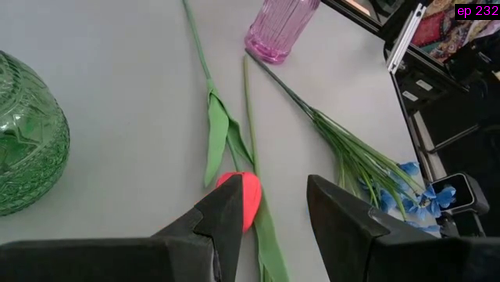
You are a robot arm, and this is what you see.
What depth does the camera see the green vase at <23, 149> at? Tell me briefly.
The green vase at <23, 149> sits 10.9 cm from the camera.
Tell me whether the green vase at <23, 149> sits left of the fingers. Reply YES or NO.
YES.
